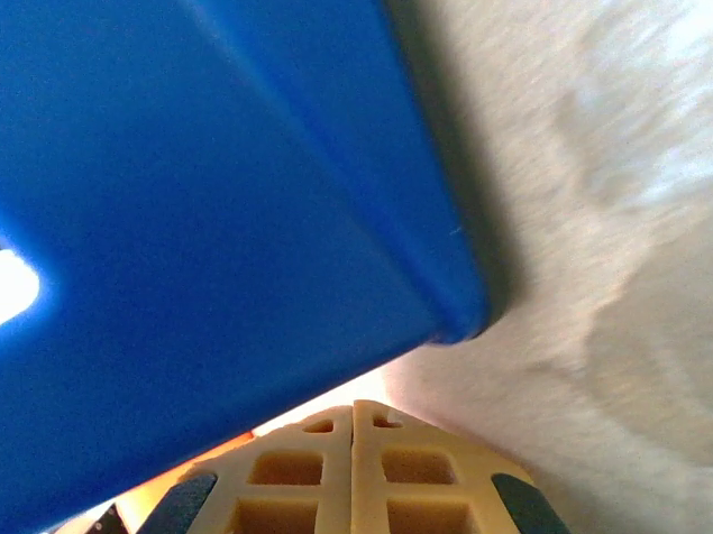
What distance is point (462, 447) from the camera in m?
0.072

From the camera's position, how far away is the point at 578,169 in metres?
0.042

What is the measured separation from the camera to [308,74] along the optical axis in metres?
0.039

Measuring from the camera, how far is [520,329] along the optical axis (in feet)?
0.186

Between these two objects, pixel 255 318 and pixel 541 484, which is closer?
pixel 255 318

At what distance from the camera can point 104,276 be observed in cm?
3.4

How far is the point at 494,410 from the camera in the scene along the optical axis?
68 millimetres

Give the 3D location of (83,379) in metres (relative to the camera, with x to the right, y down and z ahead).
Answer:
(-0.021, 0.009, 0.034)

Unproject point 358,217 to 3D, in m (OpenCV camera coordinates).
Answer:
(0.000, -0.005, 0.043)

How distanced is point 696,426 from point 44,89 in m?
0.064

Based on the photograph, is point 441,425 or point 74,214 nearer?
point 74,214

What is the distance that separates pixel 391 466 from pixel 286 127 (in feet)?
0.187

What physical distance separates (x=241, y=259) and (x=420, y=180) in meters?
0.019

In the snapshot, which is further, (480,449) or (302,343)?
(480,449)

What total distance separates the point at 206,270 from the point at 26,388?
0.051ft

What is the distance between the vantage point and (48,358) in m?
0.033

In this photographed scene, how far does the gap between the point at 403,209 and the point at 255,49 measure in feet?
0.064

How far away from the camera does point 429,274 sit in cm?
4.6

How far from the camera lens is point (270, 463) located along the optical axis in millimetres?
71

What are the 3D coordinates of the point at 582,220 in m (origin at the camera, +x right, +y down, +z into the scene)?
(0.023, -0.005, 0.044)

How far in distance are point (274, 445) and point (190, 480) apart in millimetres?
14
